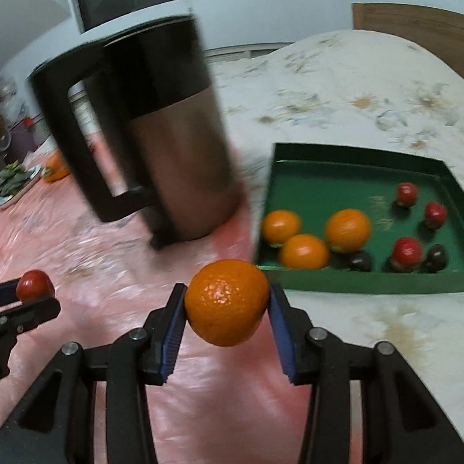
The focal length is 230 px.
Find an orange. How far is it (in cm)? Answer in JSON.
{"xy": [226, 296], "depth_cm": 9.6}
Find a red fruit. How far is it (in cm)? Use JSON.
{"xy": [36, 286], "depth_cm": 12.1}
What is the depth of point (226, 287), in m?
0.098
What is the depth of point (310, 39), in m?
0.807
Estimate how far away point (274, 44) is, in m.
1.465
